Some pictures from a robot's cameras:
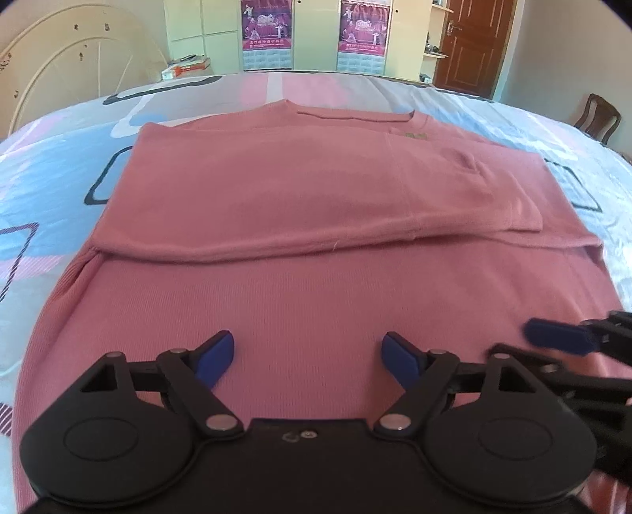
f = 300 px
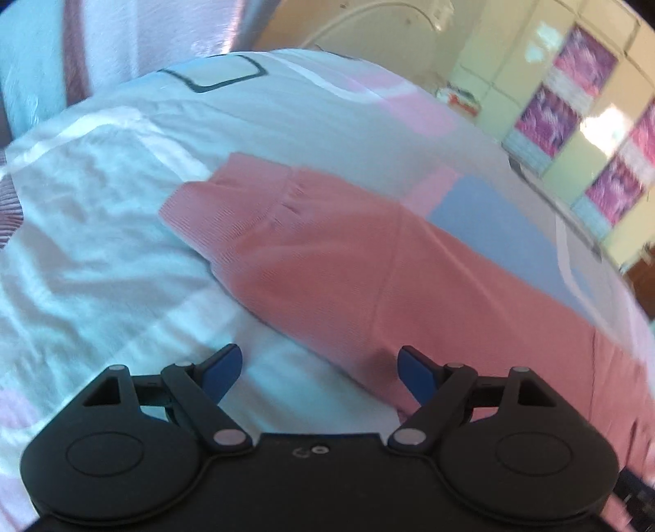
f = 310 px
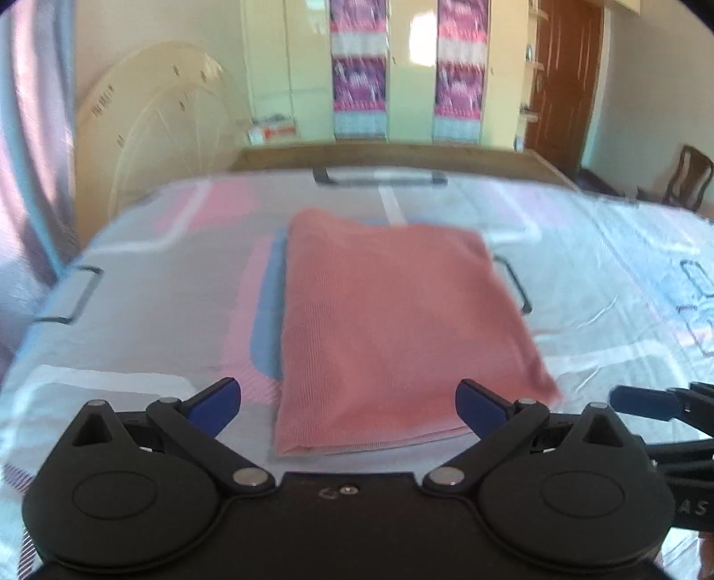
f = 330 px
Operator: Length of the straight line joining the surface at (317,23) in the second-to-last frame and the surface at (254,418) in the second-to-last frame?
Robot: 872 millimeters
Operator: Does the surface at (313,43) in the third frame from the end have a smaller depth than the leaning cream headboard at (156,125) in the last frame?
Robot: No
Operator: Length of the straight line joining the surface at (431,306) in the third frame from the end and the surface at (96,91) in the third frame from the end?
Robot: 1595 millimeters
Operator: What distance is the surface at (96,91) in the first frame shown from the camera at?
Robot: 926 millimeters
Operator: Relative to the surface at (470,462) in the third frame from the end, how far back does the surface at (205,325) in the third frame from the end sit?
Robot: 111 millimeters
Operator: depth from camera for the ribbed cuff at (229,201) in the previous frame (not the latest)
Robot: 190 millimeters
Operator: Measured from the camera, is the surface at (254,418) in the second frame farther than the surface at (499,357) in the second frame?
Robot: No
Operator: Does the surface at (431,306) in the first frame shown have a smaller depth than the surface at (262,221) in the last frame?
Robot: Yes
